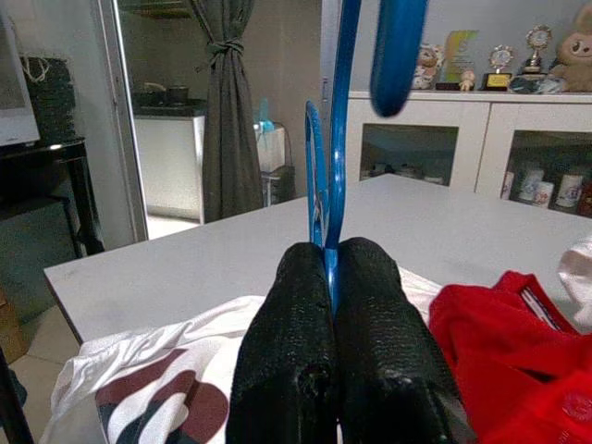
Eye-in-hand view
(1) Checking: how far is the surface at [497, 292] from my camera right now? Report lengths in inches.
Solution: The depth is 11.3 inches.
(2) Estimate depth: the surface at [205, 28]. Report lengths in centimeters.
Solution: Roughly 133.0 centimeters.
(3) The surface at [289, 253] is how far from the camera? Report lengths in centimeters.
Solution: Depth: 9.2 centimeters.
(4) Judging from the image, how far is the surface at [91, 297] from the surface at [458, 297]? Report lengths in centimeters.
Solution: About 34.3 centimeters.
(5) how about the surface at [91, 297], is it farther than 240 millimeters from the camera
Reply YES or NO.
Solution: YES.
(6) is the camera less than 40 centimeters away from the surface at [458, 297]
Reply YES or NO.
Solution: YES.
